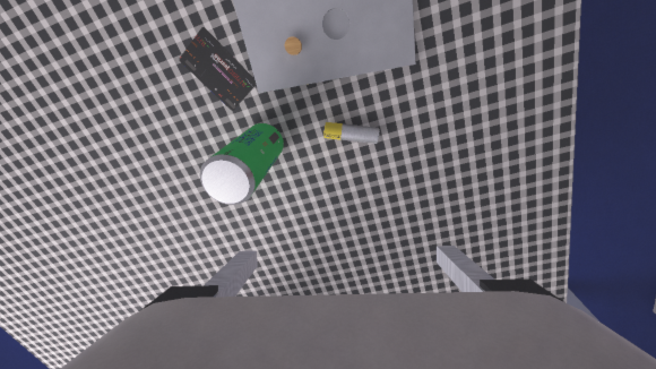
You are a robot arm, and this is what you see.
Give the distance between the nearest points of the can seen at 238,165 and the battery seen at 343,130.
6 cm

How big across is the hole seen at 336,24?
3 cm

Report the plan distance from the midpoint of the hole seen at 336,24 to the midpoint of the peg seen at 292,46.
5 cm

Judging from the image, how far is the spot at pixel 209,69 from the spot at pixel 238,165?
17 cm

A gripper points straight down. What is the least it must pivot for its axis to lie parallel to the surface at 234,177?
90°

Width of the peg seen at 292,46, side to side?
2 cm

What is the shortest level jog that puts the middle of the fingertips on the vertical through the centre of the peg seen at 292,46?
13 cm

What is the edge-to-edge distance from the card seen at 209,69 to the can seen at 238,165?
3 cm

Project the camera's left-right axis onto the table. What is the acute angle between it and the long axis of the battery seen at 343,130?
5°

